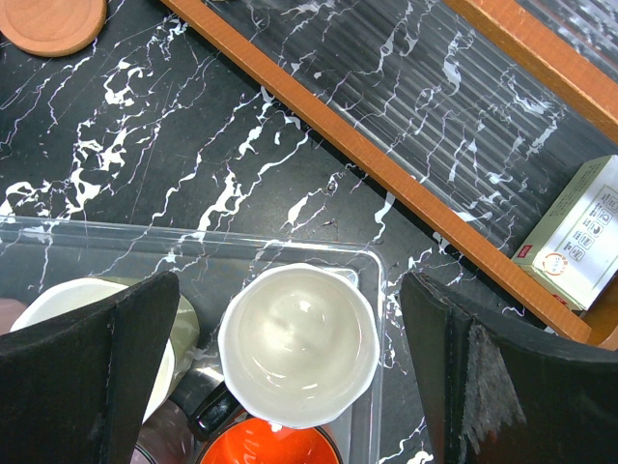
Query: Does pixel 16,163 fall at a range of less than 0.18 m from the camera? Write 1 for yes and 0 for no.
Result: 0
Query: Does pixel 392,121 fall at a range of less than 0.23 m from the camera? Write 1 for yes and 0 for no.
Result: 0
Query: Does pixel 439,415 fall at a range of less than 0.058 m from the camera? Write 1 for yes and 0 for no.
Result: 0
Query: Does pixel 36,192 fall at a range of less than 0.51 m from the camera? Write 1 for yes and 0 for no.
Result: 1
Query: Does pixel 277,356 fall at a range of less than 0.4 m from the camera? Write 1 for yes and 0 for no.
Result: 1
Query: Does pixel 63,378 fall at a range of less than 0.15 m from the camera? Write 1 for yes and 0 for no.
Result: 1
